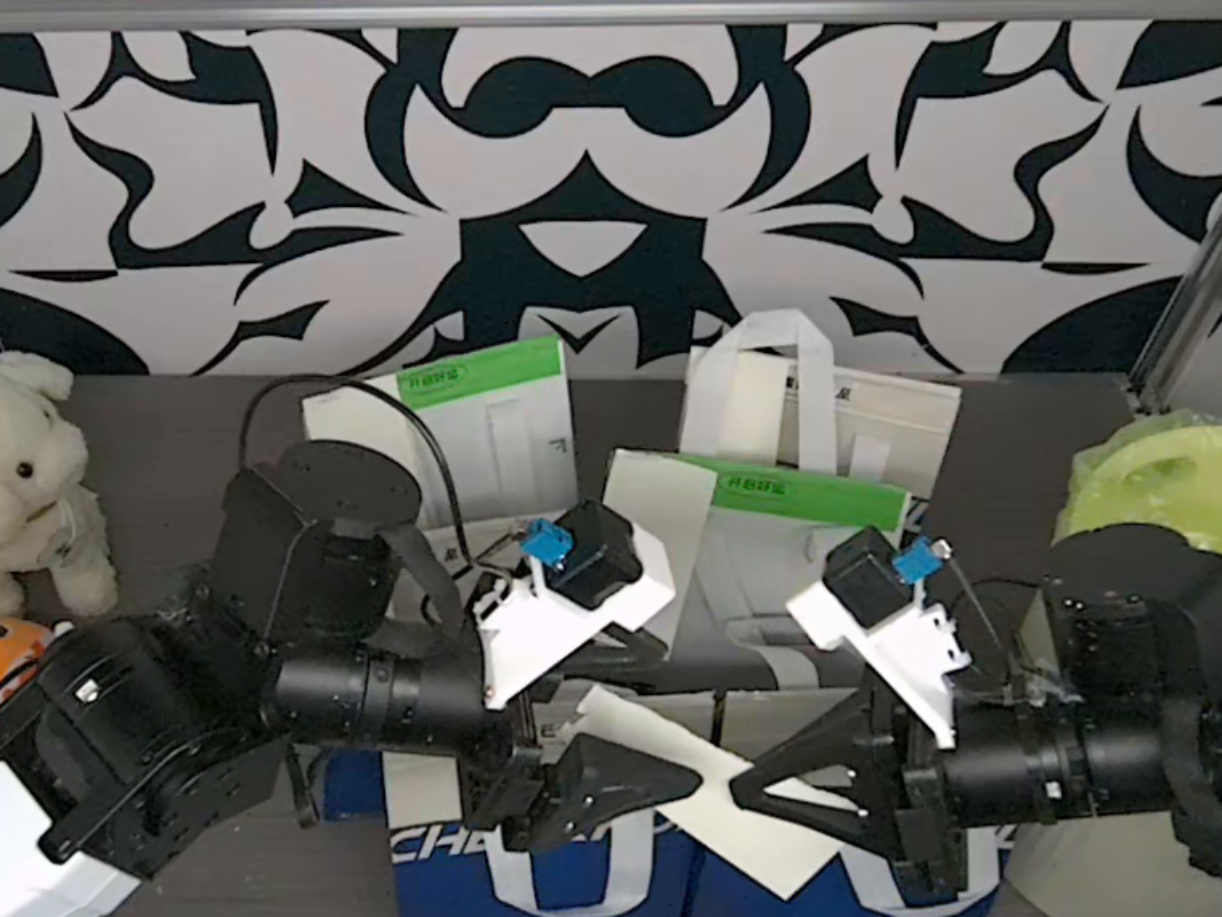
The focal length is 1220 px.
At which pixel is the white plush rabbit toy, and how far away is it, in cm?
(13, 460), 92.9 cm
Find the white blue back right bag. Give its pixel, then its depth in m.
(763, 387), 0.894 m
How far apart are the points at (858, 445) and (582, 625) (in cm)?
48.2
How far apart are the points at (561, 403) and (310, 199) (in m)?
0.365
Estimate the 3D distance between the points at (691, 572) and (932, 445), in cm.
20.5
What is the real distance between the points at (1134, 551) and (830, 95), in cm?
69.0
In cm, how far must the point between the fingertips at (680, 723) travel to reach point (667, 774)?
4.9
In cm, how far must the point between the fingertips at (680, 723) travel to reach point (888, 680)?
10.1
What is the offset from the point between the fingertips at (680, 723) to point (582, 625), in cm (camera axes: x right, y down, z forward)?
-5.0, -5.4, -8.7
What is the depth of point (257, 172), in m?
1.105
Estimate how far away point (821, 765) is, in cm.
54.5
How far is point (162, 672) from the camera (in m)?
0.453
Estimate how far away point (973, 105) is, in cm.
105.8
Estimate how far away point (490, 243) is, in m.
1.165
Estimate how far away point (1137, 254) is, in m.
1.183
